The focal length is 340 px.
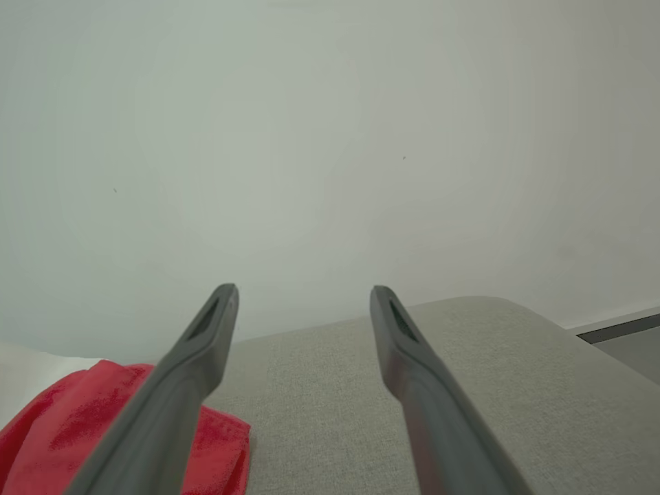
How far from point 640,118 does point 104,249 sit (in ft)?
3.581

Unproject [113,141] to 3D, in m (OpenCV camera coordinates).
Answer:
(-0.396, -0.195, 0.608)

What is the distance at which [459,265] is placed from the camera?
0.738 m

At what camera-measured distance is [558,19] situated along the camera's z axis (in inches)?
25.42

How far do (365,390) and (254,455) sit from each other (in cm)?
11.4

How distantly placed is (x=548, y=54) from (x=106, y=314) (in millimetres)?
999

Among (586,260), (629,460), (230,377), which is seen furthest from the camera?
(586,260)

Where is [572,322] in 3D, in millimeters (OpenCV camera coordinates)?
(571, 176, 811)

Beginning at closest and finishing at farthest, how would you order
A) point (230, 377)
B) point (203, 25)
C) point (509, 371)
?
point (509, 371) → point (230, 377) → point (203, 25)

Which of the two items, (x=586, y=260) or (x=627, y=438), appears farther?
(x=586, y=260)

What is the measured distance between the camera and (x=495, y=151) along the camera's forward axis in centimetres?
68.9

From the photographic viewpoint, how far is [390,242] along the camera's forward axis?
70.8 cm

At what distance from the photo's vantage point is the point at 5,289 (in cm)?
63.8

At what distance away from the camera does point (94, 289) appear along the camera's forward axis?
65.8 centimetres

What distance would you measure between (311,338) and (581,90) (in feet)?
2.278

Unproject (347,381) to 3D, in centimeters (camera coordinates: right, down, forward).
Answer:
(1.7, 13.3, 32.9)

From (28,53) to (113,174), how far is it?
0.778 feet

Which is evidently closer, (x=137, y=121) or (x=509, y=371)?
(x=509, y=371)

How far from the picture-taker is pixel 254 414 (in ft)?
0.980

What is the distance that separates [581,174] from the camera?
2.347 ft

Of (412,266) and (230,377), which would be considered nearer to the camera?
(230,377)

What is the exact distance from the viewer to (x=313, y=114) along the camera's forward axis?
2.100ft

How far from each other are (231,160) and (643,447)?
2.138 feet
